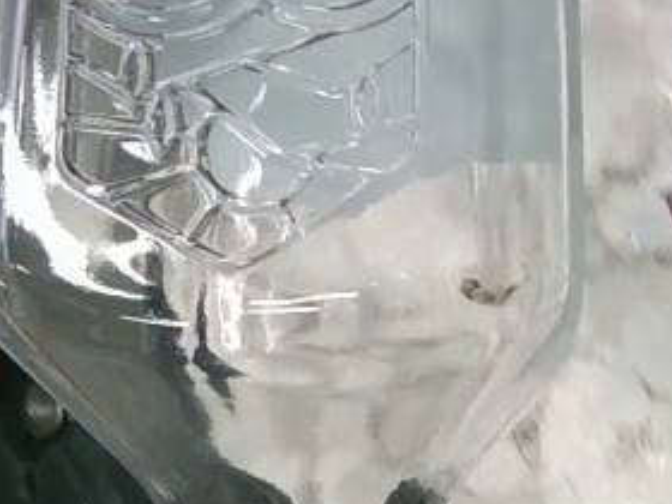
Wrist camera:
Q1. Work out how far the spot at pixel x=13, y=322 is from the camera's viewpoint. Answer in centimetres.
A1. 9.2 centimetres

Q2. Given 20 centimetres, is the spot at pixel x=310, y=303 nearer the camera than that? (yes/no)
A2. Yes

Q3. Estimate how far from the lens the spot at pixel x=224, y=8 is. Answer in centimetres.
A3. 9.8 centimetres

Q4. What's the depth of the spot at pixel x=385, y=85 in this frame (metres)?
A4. 0.099 metres

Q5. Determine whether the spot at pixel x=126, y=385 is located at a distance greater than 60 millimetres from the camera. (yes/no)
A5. Yes

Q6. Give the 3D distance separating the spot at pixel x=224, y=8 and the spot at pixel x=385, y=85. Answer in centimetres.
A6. 1.8 centimetres

